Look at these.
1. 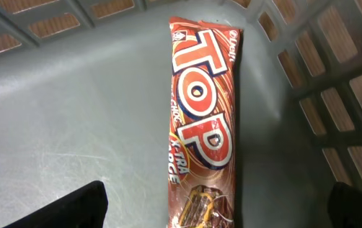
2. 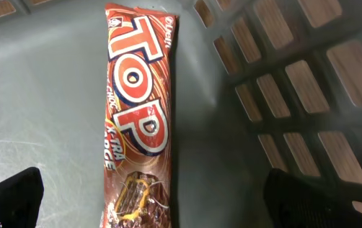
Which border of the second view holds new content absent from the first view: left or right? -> right
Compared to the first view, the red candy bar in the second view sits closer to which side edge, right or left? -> left
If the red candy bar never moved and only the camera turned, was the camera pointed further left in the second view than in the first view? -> no
